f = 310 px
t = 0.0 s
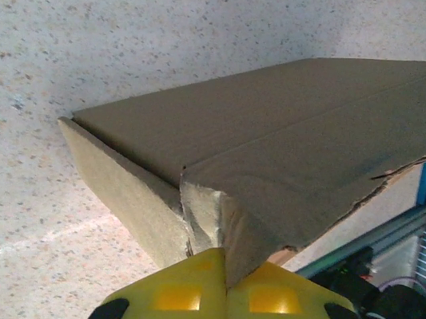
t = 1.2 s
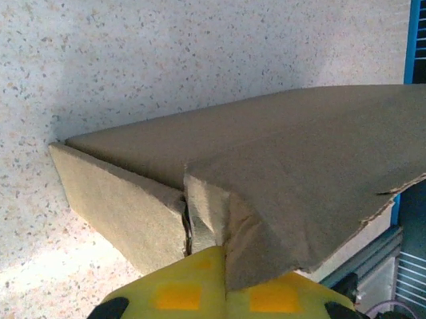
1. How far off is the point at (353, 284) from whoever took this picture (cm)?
~54.8 centimeters
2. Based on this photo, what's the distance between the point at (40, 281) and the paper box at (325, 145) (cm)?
~21.8 centimeters
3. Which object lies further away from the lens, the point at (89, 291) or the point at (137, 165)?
the point at (89, 291)
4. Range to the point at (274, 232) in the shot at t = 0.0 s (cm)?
~7.6 centimeters
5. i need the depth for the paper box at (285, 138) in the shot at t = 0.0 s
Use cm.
~12.8 centimeters
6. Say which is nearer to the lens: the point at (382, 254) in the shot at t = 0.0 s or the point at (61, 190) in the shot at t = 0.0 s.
the point at (61, 190) in the shot at t = 0.0 s
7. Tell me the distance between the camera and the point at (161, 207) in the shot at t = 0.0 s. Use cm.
~12.1 centimeters
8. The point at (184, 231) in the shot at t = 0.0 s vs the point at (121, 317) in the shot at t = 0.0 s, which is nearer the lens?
the point at (121, 317) in the shot at t = 0.0 s
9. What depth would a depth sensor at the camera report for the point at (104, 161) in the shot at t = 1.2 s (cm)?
~15.8 centimeters
